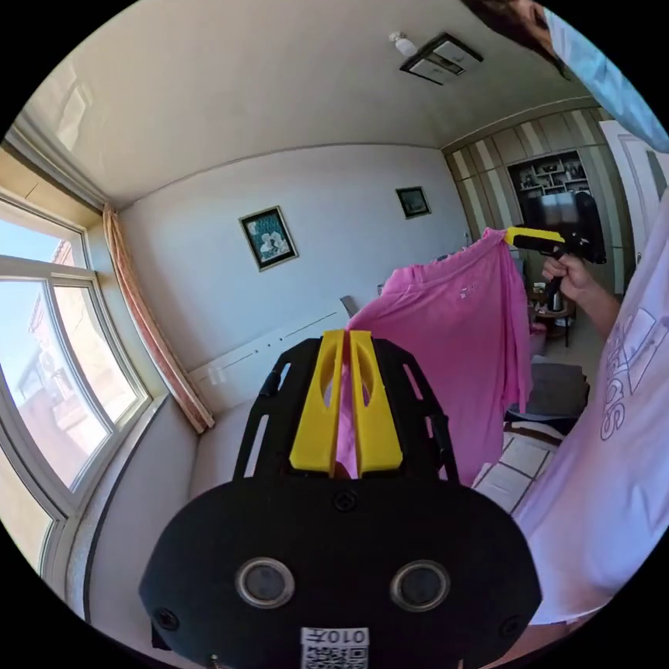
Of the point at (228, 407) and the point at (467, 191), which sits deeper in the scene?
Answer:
the point at (467, 191)
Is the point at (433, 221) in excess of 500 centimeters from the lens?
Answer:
no
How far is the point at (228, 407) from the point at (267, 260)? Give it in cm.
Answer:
about 200 centimeters
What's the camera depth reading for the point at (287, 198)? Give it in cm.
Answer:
about 253 centimeters
